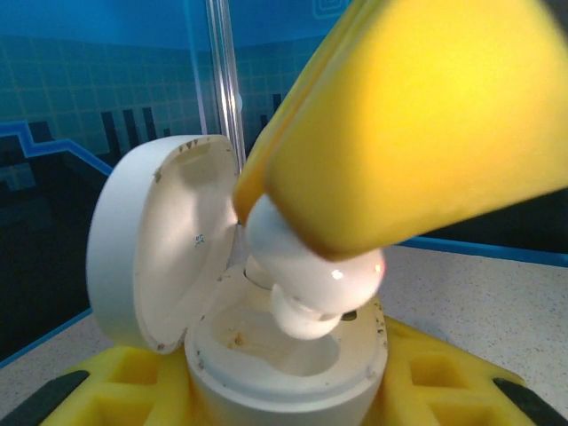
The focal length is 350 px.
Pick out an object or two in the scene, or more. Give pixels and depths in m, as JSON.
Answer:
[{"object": "lid", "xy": [156, 244], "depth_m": 0.070}, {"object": "open white charging case", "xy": [284, 364], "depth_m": 0.060}]

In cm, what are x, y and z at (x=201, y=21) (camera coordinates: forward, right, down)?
(74.8, -17.9, -41.6)

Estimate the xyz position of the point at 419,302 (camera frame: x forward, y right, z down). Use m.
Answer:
(0.504, 0.198, 0.131)

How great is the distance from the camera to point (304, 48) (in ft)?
2.349

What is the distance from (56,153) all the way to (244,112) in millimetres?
430

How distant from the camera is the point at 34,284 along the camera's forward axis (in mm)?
500

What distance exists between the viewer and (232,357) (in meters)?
0.059

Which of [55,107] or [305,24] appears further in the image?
[305,24]

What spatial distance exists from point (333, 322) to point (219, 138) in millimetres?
50

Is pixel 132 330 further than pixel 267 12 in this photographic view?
No

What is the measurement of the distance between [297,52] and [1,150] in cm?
54.9

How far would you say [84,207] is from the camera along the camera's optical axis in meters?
0.559

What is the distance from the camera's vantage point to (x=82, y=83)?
1.764 ft

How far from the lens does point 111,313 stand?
0.051 metres

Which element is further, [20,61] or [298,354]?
[20,61]

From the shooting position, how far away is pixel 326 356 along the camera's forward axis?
61 mm

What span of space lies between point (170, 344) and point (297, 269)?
32 millimetres

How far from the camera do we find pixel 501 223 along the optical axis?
2.128ft
